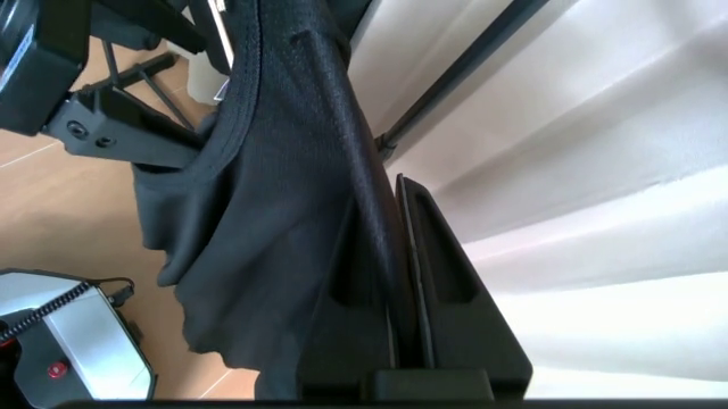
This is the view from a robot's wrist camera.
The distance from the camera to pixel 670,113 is 40 cm.
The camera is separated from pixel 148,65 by 118 cm.
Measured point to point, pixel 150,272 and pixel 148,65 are 67 cm apart.
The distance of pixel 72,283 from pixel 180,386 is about 39 cm.
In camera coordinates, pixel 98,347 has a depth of 76 cm.
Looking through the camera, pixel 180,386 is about 97 cm away.
